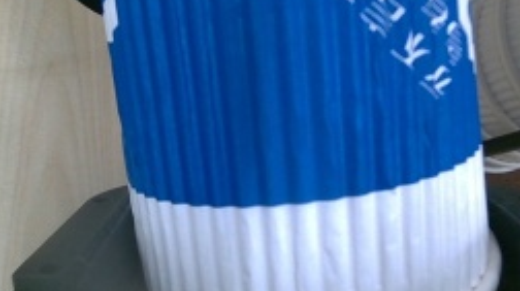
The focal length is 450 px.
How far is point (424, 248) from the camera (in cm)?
6.2
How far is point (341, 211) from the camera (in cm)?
5.7
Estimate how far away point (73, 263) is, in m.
0.067
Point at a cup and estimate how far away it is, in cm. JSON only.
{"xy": [294, 91], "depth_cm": 5.3}
